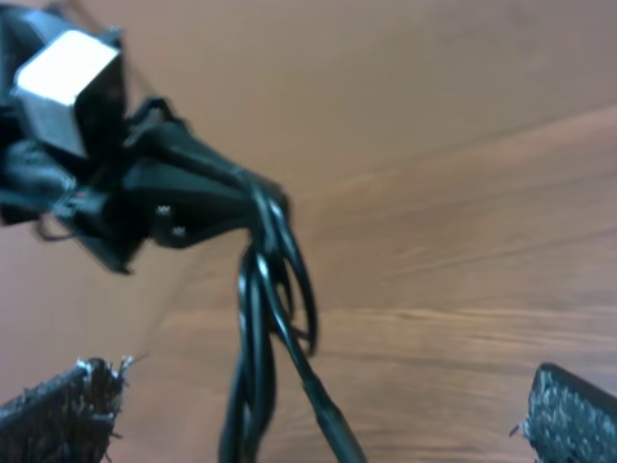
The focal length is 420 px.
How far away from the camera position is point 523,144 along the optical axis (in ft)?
2.228

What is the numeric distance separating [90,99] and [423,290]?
1.651 ft

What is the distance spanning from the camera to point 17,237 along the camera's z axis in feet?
2.881

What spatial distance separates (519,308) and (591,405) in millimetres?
459

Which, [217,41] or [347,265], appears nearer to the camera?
[347,265]

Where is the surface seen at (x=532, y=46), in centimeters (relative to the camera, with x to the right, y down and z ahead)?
(34.2, -28.1, 61.1)

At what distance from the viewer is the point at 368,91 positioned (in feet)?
2.610

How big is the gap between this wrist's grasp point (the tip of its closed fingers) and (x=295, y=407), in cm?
53.9

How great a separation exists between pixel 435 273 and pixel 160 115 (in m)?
0.459

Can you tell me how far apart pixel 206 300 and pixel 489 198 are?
2.155 feet

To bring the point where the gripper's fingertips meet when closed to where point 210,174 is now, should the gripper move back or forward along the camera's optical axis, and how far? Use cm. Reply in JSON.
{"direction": "forward", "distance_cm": 14.2}

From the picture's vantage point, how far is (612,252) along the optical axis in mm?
455

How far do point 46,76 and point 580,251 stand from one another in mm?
538

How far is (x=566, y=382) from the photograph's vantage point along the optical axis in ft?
0.258

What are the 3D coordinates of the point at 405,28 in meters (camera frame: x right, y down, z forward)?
(0.161, -0.335, 0.678)

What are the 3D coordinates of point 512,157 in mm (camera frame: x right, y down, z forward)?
(339, -123, 674)

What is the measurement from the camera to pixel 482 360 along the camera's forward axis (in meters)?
0.463

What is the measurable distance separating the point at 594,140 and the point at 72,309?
3.405 ft

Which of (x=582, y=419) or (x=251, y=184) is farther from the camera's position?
(x=251, y=184)

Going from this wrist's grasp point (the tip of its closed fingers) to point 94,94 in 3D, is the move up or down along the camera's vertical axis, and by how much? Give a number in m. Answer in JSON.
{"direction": "up", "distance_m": 0.096}

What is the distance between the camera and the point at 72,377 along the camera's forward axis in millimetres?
82

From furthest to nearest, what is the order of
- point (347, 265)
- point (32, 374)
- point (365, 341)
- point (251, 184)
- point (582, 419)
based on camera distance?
point (32, 374) → point (347, 265) → point (365, 341) → point (251, 184) → point (582, 419)

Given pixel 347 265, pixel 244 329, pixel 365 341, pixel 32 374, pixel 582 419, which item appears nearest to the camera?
pixel 582 419

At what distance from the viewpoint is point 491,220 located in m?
0.606

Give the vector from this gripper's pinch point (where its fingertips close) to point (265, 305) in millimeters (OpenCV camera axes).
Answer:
(-20, -8, 56)

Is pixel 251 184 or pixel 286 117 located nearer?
pixel 251 184

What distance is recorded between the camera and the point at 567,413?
78mm
